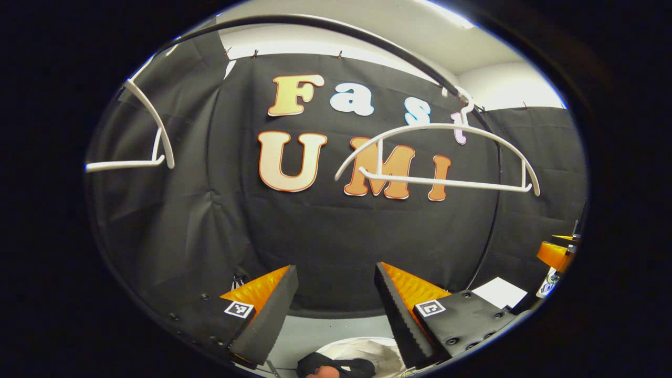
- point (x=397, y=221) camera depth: 817 mm
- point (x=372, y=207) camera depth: 795 mm
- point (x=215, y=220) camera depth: 682 mm
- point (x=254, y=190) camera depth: 761 mm
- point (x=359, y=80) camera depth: 708 mm
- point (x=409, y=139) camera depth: 773 mm
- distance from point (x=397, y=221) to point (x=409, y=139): 492 mm
